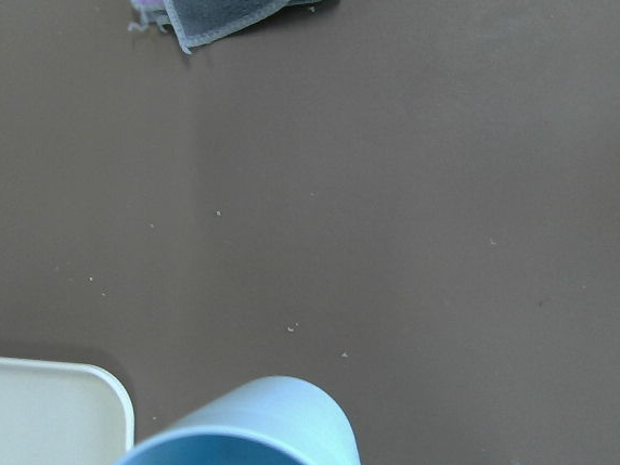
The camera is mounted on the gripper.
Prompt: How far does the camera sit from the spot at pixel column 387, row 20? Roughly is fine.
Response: 296 millimetres

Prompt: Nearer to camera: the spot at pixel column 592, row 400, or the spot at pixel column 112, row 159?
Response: the spot at pixel column 592, row 400

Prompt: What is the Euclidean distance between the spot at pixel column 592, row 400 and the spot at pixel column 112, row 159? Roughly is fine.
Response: 322 millimetres

